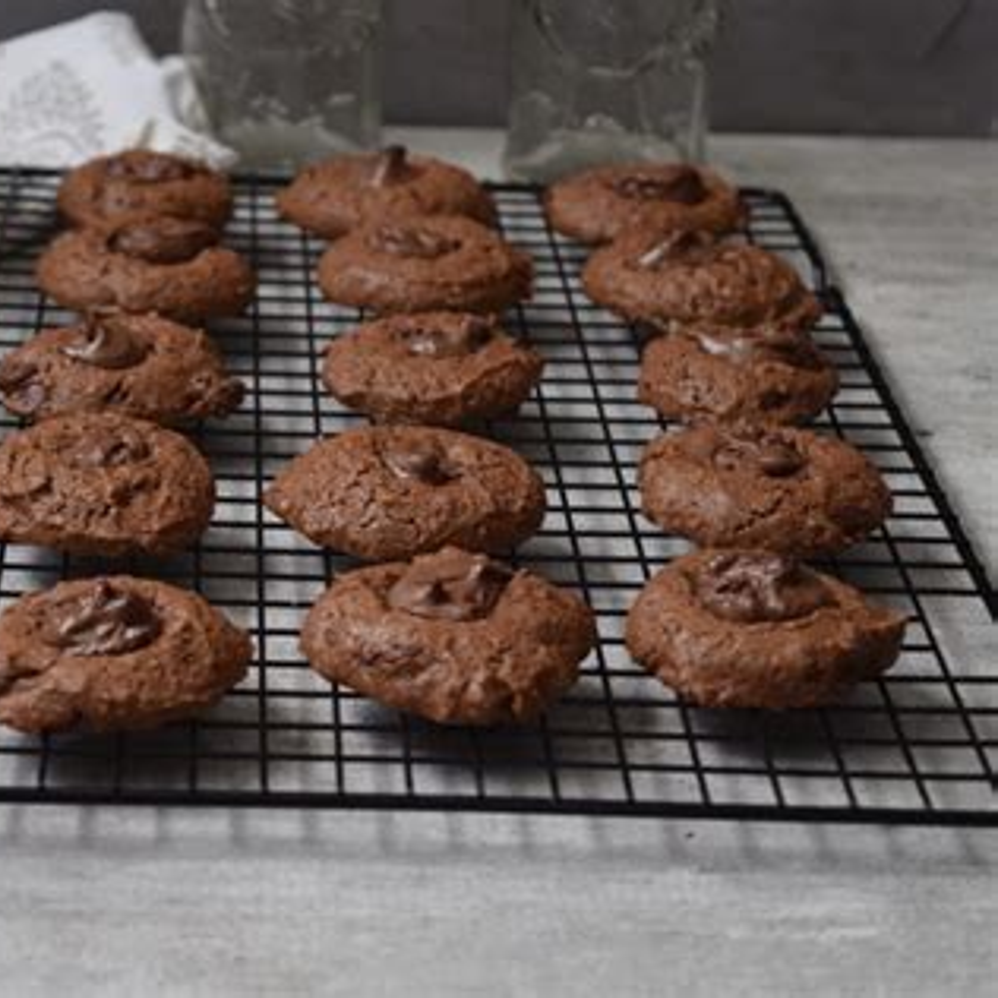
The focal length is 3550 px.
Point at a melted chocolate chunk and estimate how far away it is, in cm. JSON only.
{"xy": [759, 589], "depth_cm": 95.7}
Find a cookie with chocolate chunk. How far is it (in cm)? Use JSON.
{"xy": [105, 658], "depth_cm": 92.9}
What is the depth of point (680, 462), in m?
1.051
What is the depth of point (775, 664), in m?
0.935
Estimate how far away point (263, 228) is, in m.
1.309
